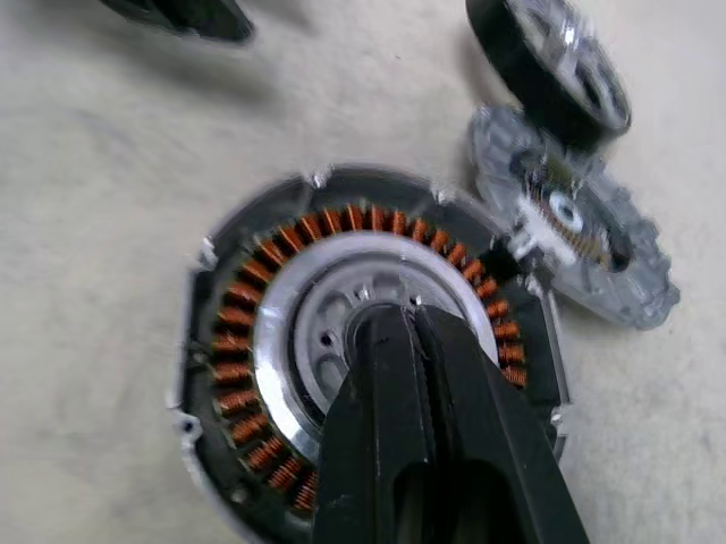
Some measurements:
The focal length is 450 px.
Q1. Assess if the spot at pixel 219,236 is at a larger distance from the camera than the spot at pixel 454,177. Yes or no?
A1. No.

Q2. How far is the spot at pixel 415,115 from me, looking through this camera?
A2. About 17.5 centimetres.

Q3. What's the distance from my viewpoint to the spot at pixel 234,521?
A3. 8.9 centimetres from the camera.

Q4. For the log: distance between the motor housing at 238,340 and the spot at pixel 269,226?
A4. 3.1 centimetres or so.

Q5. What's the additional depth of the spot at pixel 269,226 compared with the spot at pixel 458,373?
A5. About 4.9 centimetres.

